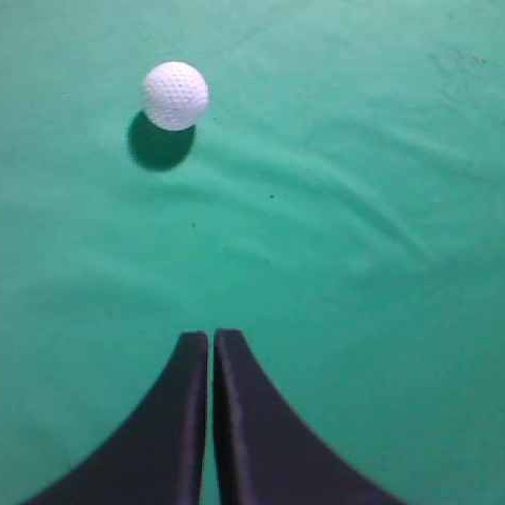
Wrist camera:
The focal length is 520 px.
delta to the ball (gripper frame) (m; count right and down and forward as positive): [-0.019, -0.046, 0.193]
